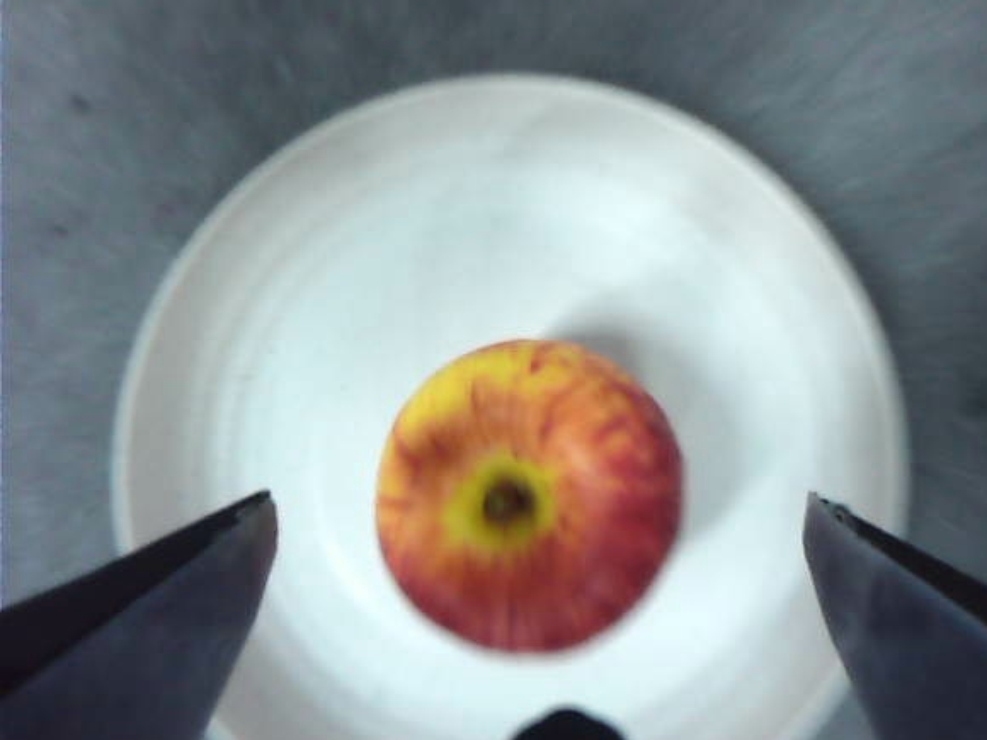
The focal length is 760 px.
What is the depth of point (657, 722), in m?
0.208
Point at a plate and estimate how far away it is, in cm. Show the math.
Position in the image: (513, 216)
Endpoints: (509, 75), (509, 737)
Apparent span = 737 - 75 = 662 px
Physical span ≈ 17.8 cm
Distance = focal length * physical span / apparent span = 760 * 17.8 / 662 = 20.4 cm
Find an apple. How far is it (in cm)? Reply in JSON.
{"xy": [526, 494], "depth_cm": 15.4}
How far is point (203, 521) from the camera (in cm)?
11.0
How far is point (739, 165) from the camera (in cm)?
19.7
